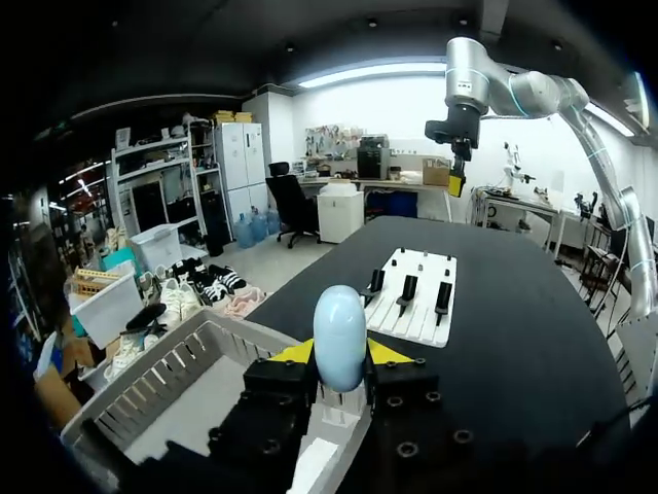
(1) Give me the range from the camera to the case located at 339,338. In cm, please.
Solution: Looks like 8.2 cm.
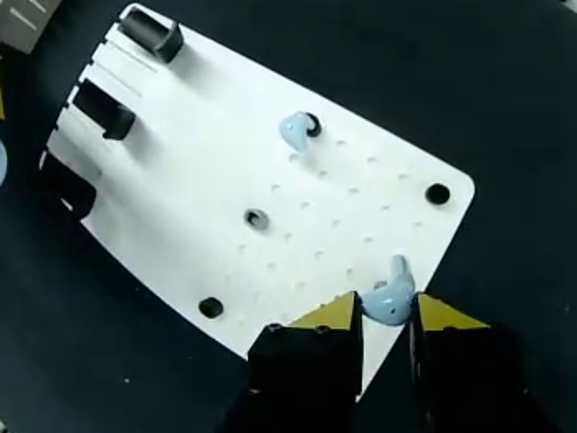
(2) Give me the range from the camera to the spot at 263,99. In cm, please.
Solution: Looks like 20.3 cm.
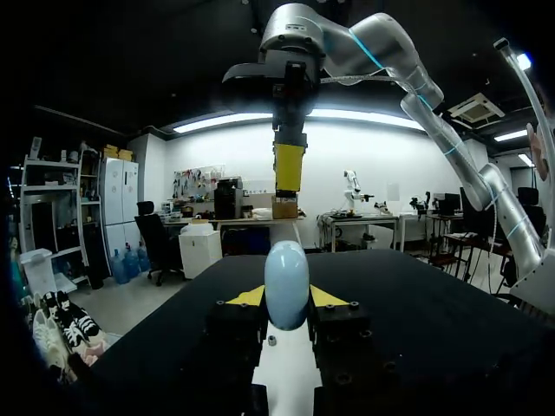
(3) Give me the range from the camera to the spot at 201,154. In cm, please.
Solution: Looks like 312.2 cm.
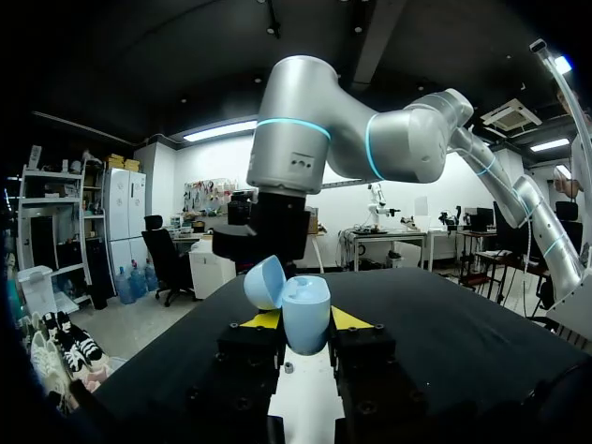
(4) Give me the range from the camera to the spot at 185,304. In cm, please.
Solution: Looks like 196.4 cm.
